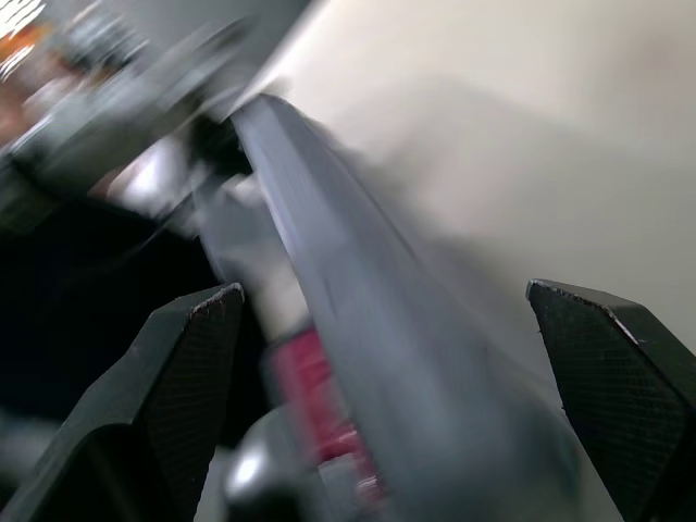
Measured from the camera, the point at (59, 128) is 30.0cm away.
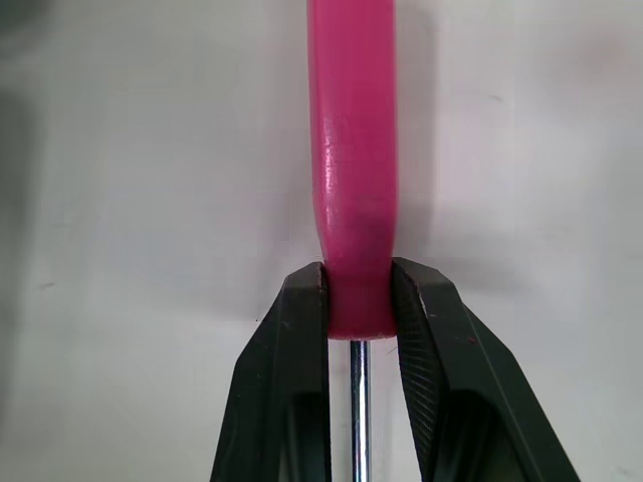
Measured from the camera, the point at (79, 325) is 11.5cm away.
